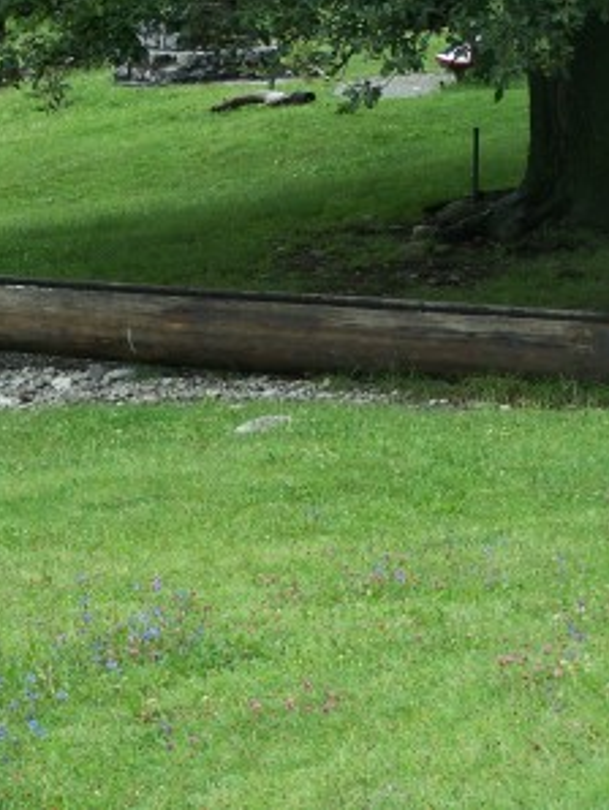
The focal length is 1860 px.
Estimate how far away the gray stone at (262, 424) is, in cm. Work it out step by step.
Edge pixels: (234, 429), (290, 418)
Real span ≈ 34.8 cm
Apparent span = √((290 − 234)² + (429 − 418)²) = 57 px
Distance = focal length × real span ÷ apparent span = 1860 × 34.8 ÷ 57 = 1135.6 cm
